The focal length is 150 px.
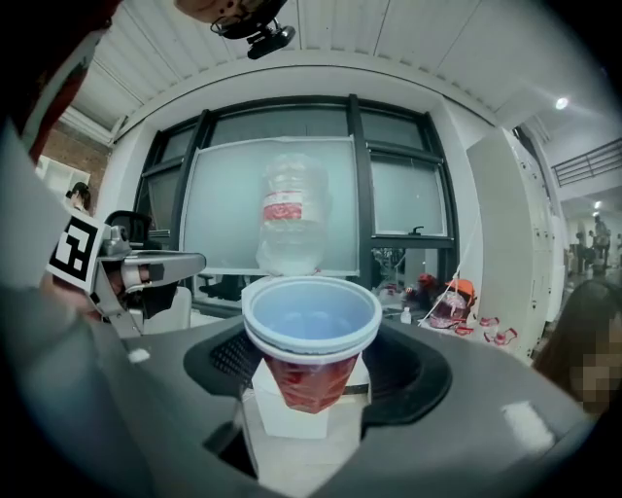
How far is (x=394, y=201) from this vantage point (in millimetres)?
1133

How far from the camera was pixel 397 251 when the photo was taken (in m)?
1.25

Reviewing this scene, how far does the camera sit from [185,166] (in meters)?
1.07

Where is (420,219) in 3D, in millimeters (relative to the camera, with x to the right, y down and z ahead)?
(954, -236, 1123)

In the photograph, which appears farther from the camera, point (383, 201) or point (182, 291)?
point (383, 201)

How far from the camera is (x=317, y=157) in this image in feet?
3.82

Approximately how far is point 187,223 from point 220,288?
0.71 metres

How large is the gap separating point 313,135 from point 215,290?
179.5 cm

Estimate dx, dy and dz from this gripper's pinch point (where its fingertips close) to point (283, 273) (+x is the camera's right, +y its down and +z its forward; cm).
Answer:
(-9.9, 4.7, 40.7)

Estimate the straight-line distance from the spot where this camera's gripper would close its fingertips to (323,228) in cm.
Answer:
43.8

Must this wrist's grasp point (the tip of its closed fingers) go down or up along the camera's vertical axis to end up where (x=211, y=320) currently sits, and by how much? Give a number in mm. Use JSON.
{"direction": "down", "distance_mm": 566}

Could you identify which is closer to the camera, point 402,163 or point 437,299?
point 437,299

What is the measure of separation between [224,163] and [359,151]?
1.23 metres

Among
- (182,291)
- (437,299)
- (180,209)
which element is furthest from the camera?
(180,209)

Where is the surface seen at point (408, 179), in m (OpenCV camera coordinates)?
(0.881, -0.612, 1.142)

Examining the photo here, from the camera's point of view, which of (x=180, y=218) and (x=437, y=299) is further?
(x=180, y=218)

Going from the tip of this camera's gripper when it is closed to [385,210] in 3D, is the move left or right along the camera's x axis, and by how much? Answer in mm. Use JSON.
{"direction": "right", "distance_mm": 609}

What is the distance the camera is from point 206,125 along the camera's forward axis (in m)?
1.19

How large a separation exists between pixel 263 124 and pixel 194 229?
1.28 metres

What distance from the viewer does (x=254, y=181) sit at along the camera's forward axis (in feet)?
3.79

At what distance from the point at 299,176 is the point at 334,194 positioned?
2.390ft

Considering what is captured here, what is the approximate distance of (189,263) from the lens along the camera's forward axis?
6.33 inches

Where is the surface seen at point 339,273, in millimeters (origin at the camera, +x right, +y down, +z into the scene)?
(207, 216, 1110)

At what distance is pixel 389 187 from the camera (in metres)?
1.14

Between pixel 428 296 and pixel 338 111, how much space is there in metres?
2.16

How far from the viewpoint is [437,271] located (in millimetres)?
1223

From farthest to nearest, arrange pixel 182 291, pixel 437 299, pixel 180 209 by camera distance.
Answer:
pixel 180 209
pixel 437 299
pixel 182 291
